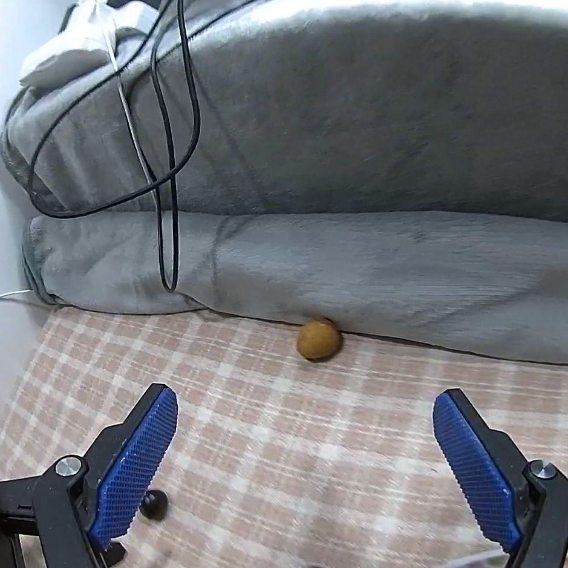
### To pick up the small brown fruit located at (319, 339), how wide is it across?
3.3 centimetres or so.

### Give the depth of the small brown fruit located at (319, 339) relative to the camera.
I'd say 24.7 centimetres.

